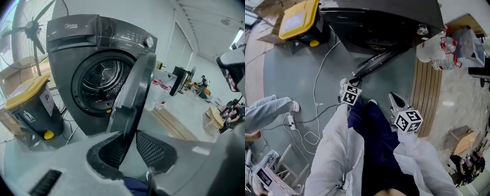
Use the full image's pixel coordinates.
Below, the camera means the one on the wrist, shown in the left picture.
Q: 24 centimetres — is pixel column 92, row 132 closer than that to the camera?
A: no
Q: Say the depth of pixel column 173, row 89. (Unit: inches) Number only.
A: 78.4
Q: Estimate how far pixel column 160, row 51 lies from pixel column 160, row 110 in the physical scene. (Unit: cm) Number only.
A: 146.2
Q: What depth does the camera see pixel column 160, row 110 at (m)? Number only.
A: 1.196
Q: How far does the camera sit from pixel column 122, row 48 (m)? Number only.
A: 0.279
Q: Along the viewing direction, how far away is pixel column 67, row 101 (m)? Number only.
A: 0.307
